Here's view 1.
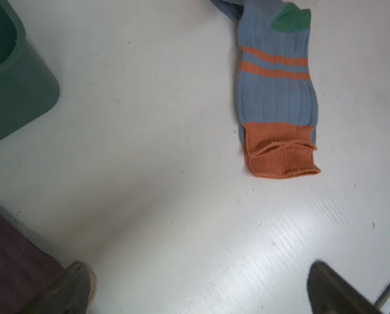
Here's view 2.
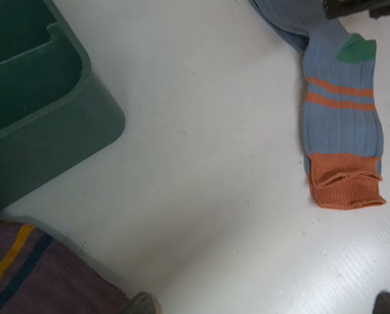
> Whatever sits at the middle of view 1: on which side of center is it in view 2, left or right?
right
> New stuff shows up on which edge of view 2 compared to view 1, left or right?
left
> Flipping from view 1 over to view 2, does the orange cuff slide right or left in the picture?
right
